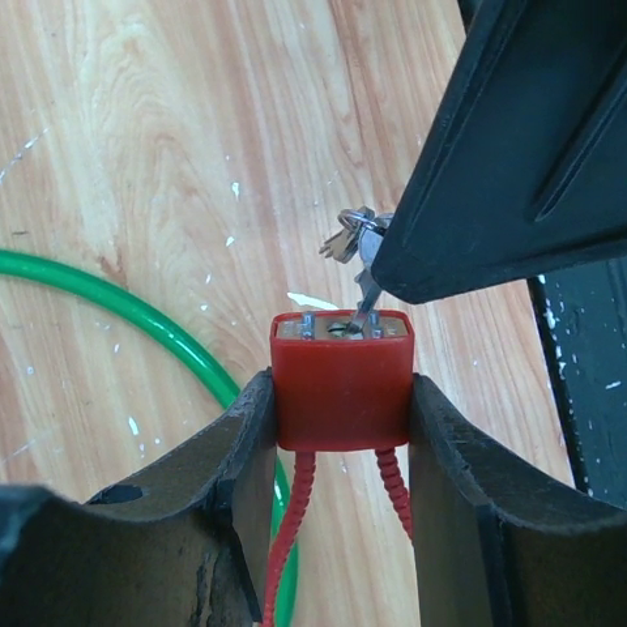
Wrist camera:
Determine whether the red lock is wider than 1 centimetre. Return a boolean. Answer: True
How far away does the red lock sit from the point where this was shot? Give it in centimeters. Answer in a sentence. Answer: The z-distance from the camera to the red lock is 13 centimetres.
